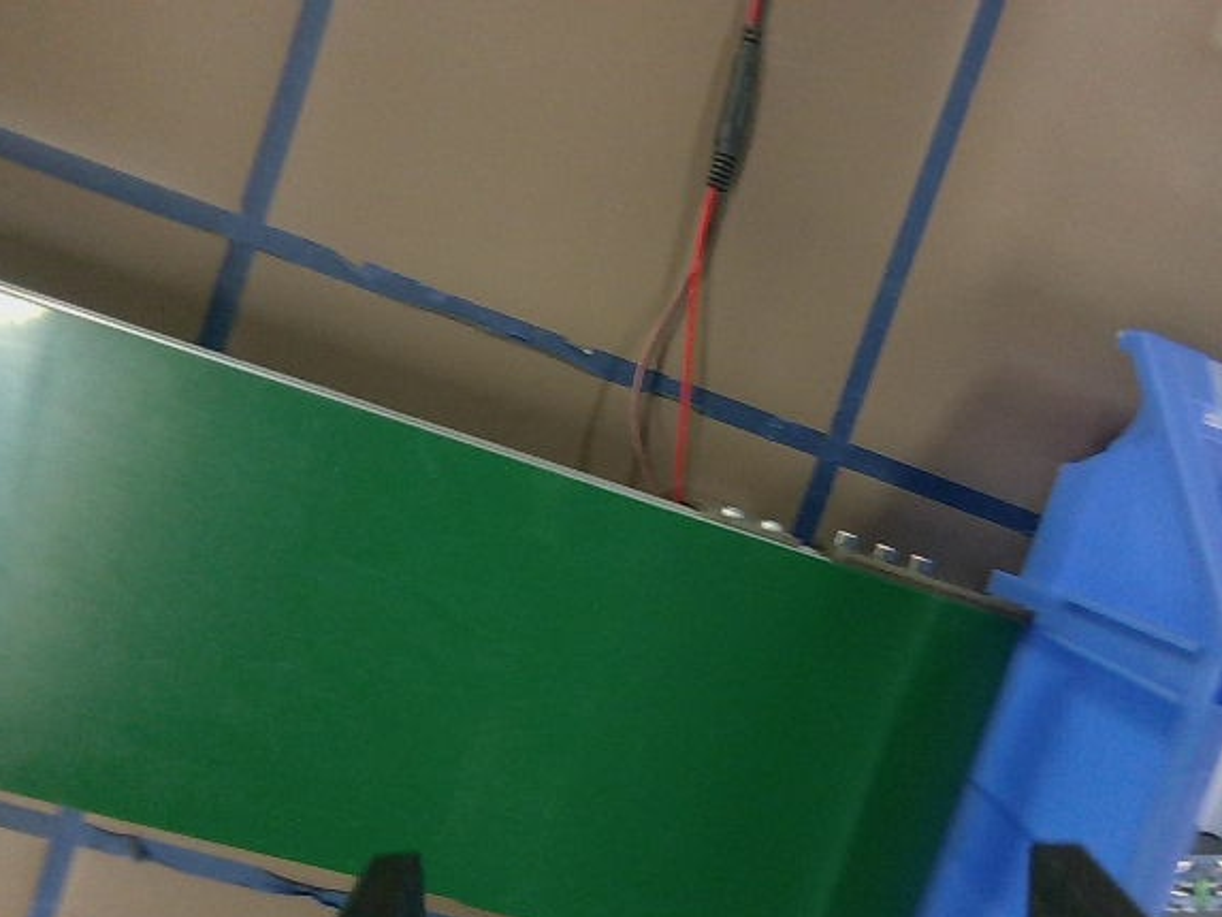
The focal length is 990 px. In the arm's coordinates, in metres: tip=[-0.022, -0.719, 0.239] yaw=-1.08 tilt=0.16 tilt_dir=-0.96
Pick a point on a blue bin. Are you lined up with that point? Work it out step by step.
Blue bin: at (1127, 672)
Spot straight below the gripper: (606, 648)
Gap right in the picture ≈ 0.163 m
Gap up in the picture ≈ -0.009 m
Picture right, in the arm's axes = (cos(yaw), sin(yaw)) = (cos(-1.08), sin(-1.08)) = (0.471, -0.882)
Picture up, in the arm's axes = (-sin(yaw), cos(yaw)) = (0.882, 0.471)
Move = gap right * picture right + gap up * picture up = 0.163 * (0.471, -0.882) + (-0.009) * (0.882, 0.471) = (0.069, -0.148) m
Target = tip + move = (-0.022, -0.719) + (0.069, -0.148) = (0.047, -0.867) m
Distance to move = sqrt(0.069^2 + (-0.148)^2) = 0.163 m
Lined up (within 0.02 m)? 0.163 >= 0.02, so no
